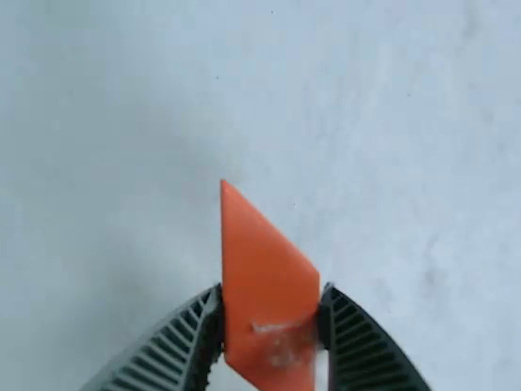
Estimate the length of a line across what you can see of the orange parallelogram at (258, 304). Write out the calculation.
Actual size ≈ 2.7 cm
Edge pixels: (223, 305), (318, 303)
Apparent size = √((318 - 223)² + (305 - 303)²) = 95 px
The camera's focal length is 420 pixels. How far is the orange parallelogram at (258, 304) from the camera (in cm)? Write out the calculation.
Distance from the camera = focal length × actual size / apparent size = 420 × 2.7 / 95 = 11.9 cm
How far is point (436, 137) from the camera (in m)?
0.180
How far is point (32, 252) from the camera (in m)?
0.212
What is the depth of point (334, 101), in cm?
18.5
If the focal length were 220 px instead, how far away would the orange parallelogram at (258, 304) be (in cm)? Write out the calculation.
Distance from the camera = focal length × actual size / apparent size = 220 × 2.7 / 95 = 6.3 cm
